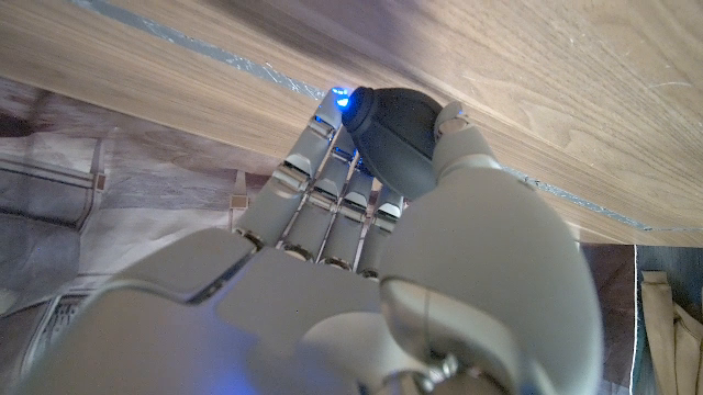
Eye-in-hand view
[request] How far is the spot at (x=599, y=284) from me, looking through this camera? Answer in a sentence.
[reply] In camera coordinates, the spot at (x=599, y=284) has a depth of 841 millimetres.
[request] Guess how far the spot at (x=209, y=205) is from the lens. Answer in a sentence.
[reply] The photo places the spot at (x=209, y=205) at a depth of 389 millimetres.
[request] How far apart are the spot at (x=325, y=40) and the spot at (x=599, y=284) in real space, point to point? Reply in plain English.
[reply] Straight-line distance, the spot at (x=325, y=40) to the spot at (x=599, y=284): 1141 millimetres.
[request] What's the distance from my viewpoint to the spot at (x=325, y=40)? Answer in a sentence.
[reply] The z-distance from the camera to the spot at (x=325, y=40) is 177 millimetres.
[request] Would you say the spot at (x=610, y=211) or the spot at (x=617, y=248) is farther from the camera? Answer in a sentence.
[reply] Between the spot at (x=617, y=248) and the spot at (x=610, y=211), the one that lies farther from the camera is the spot at (x=617, y=248).
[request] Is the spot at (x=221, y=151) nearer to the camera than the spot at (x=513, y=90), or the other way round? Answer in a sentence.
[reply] Depth-wise, of the spot at (x=513, y=90) and the spot at (x=221, y=151), the nearer is the spot at (x=513, y=90).
